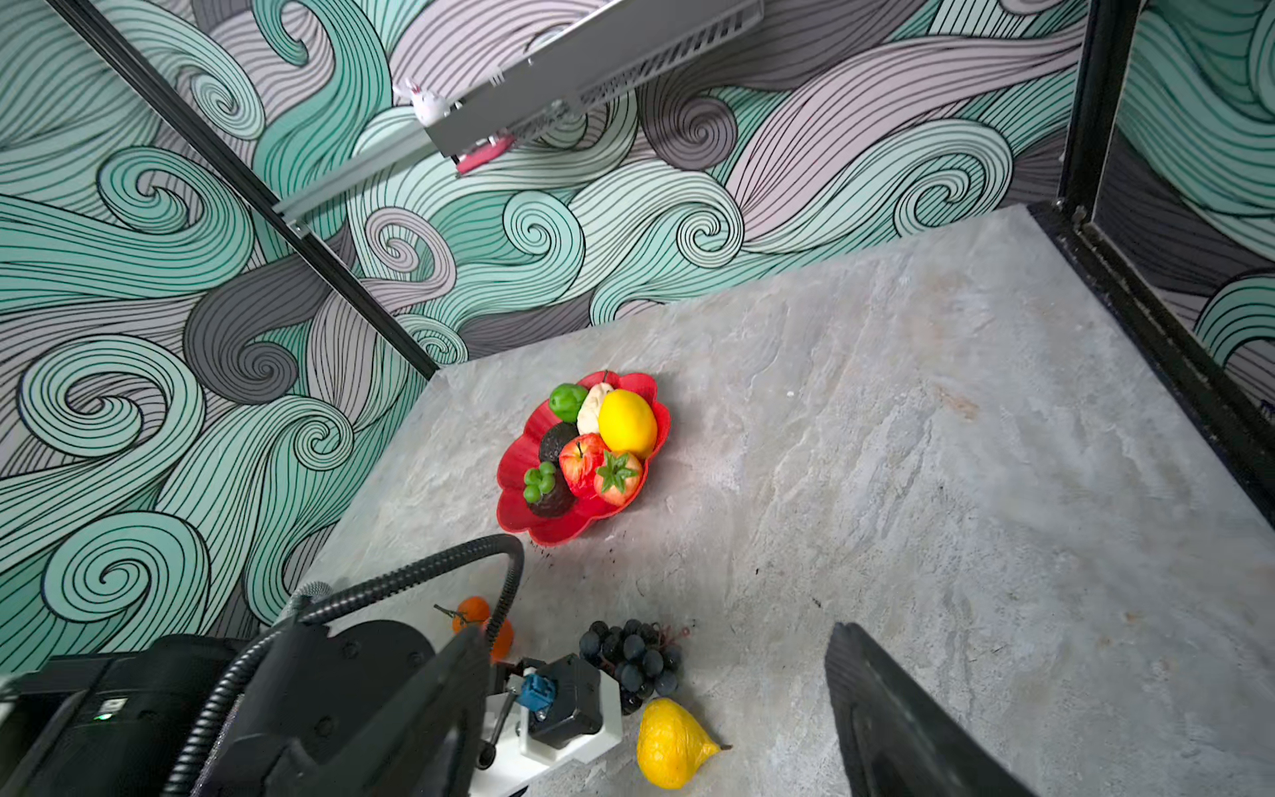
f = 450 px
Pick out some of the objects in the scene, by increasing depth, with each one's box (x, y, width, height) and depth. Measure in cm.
1. yellow lemon: [637, 698, 84, 92]; 32.4 cm
2. red tomato: [594, 451, 49, 55]; 48.7 cm
3. yellow lemon: [598, 390, 59, 70]; 53.7 cm
4. dark avocado: [528, 464, 47, 54]; 55.3 cm
5. red plate: [497, 371, 174, 176]; 56.1 cm
6. dark avocado: [539, 422, 40, 43]; 60.2 cm
7. green bell pepper: [549, 383, 39, 40]; 60.9 cm

